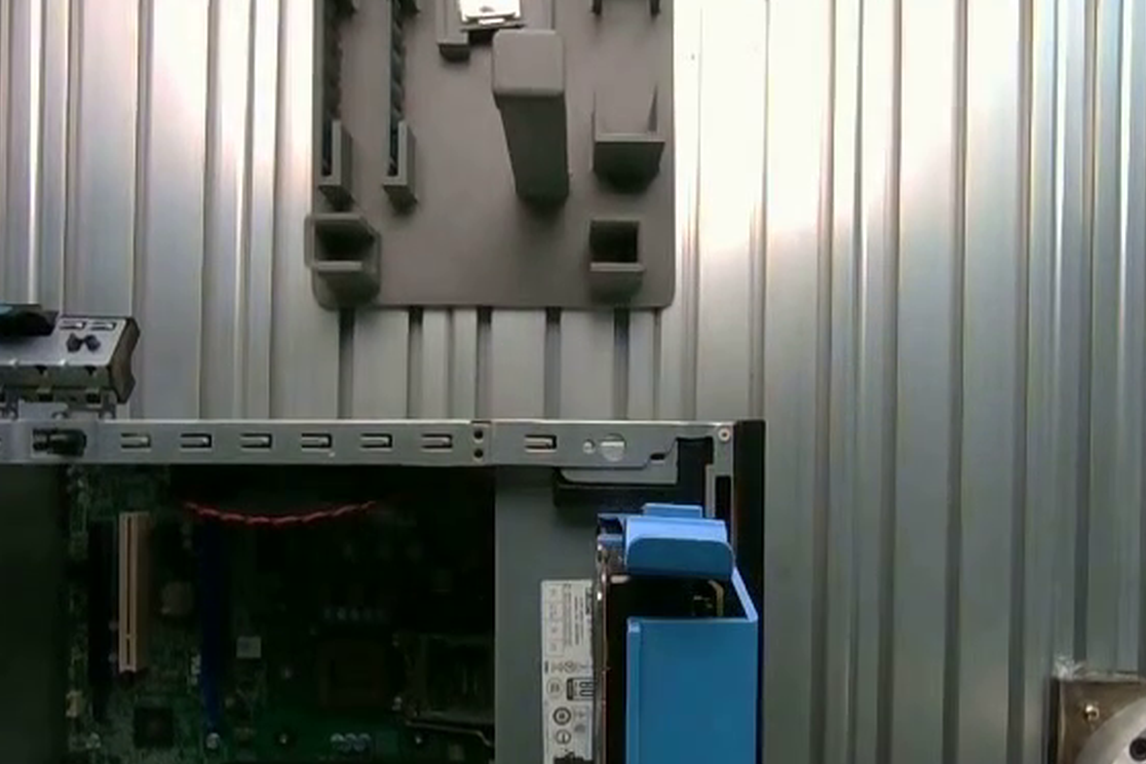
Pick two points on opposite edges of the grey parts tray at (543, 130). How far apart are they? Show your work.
Physical size ≈ 19.4 cm
Edges: (315, 141), (670, 141)
Apparent size = 670 - 315 = 355 px
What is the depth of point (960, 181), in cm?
48.3
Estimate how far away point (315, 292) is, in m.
0.466
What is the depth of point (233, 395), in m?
0.468
